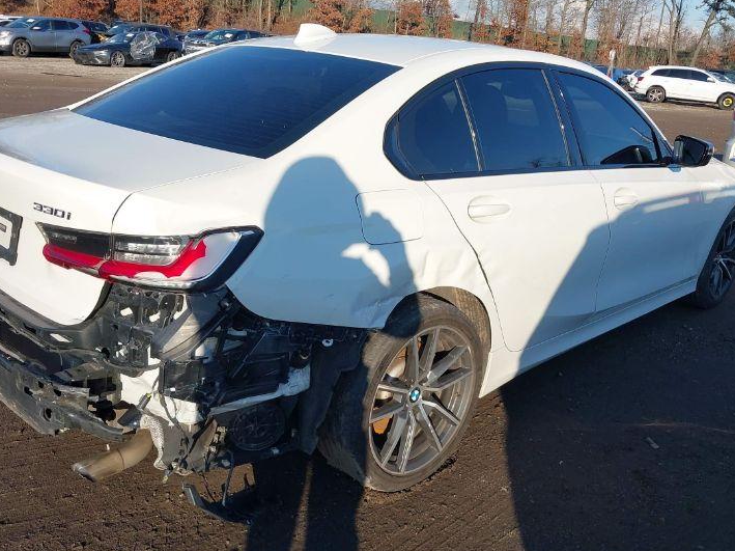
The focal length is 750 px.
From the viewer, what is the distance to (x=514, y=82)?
12.4 feet

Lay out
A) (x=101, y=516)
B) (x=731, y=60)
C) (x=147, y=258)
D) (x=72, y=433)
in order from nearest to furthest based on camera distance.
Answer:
(x=147, y=258) → (x=101, y=516) → (x=72, y=433) → (x=731, y=60)

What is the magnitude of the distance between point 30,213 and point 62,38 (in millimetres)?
31199

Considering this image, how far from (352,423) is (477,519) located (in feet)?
2.30

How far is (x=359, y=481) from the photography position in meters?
3.15

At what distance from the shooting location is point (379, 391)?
10.1 ft

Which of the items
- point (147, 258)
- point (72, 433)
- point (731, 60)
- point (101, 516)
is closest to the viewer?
point (147, 258)

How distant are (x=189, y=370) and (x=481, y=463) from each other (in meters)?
1.67

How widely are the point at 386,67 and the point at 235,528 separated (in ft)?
6.66

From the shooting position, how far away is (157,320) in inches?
96.5

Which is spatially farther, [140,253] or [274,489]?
[274,489]

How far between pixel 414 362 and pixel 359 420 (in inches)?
14.3

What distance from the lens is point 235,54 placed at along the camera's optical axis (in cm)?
385

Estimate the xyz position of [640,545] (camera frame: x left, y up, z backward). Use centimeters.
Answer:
(-110, -108, -305)

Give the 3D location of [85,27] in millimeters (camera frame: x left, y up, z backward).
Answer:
(11946, 10496, -31512)

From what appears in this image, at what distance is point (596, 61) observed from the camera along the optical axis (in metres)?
50.1

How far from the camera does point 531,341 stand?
3.77 meters

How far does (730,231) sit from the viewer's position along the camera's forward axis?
18.7ft

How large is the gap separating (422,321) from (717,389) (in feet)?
7.90

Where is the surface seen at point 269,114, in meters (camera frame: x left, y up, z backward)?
(0.41, 0.66, -3.09)

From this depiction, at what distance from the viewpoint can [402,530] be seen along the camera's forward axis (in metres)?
3.03

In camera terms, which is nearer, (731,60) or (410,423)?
(410,423)
